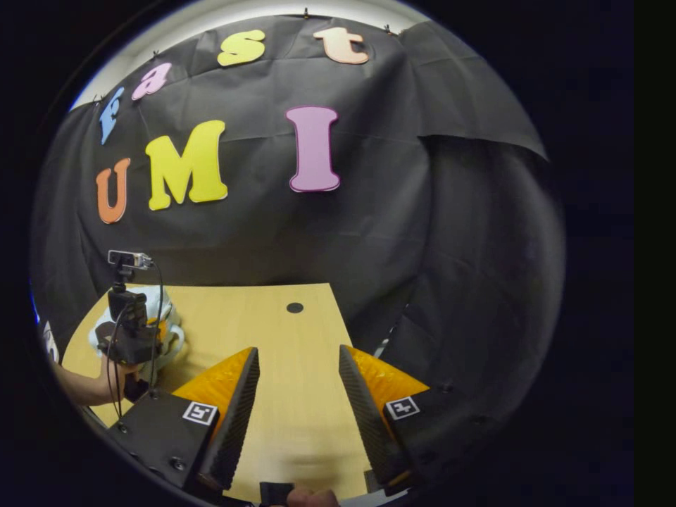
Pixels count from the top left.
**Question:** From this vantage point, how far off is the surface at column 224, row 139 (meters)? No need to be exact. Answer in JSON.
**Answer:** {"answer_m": 0.60}

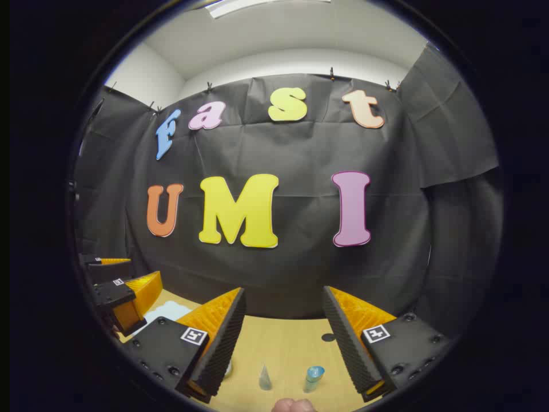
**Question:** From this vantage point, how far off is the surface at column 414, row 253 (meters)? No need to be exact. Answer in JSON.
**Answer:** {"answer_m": 0.62}

